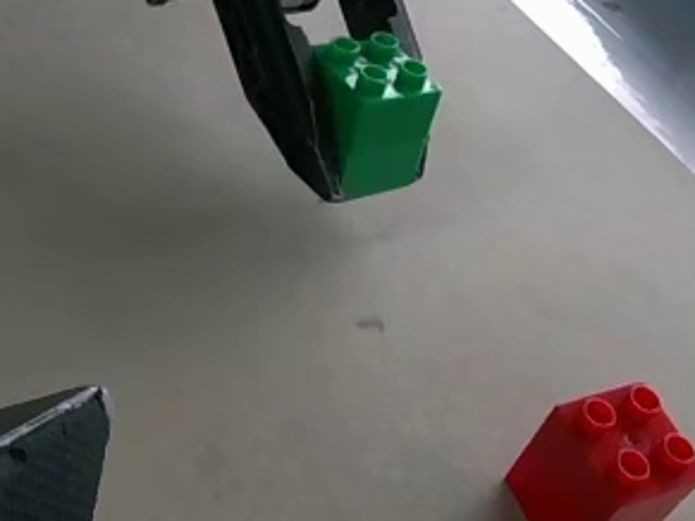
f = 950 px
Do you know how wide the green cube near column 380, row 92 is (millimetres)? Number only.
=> 32
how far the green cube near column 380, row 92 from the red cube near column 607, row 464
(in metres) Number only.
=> 0.123
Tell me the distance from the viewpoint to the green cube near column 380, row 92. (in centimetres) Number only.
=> 27.4
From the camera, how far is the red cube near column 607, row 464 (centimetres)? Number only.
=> 22.8
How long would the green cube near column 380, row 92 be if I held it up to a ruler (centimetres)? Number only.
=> 4.6
